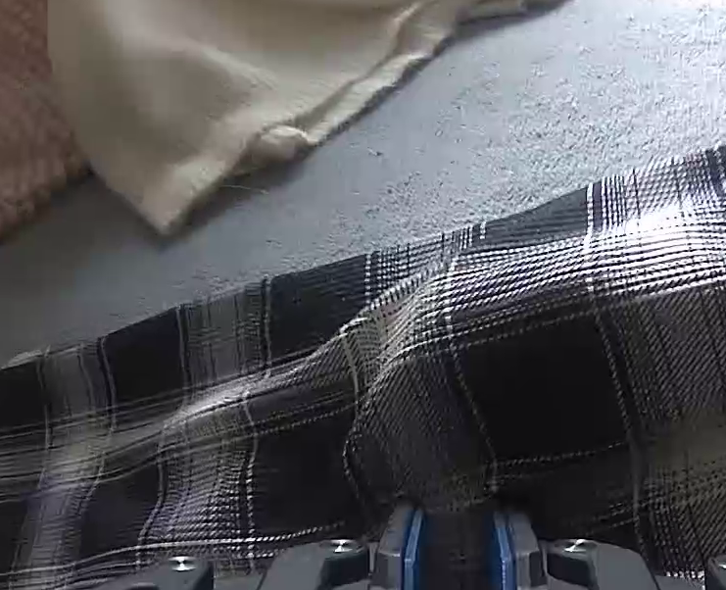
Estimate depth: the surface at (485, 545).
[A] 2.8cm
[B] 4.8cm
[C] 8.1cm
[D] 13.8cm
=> D
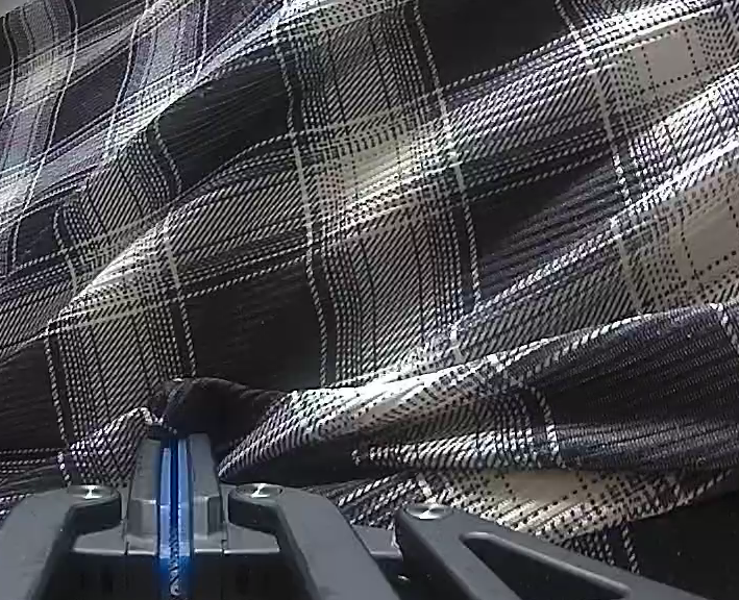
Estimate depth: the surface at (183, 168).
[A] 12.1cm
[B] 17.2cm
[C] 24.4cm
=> B
